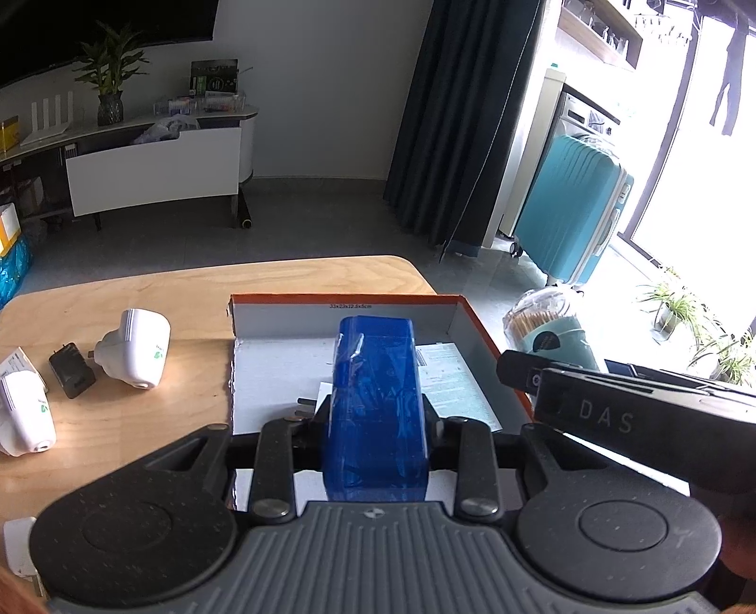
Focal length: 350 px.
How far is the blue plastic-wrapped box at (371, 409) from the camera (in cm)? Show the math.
Actual size ≈ 3.0 cm
Opposite edges: (330, 409), (423, 409)
Size in the image = 423 - 330 = 93 px
Distance = focal length * actual size / size in the image = 350 * 3.0 / 93 = 11.3 cm
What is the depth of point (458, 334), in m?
0.342
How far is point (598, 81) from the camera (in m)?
1.635
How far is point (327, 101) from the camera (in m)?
1.260
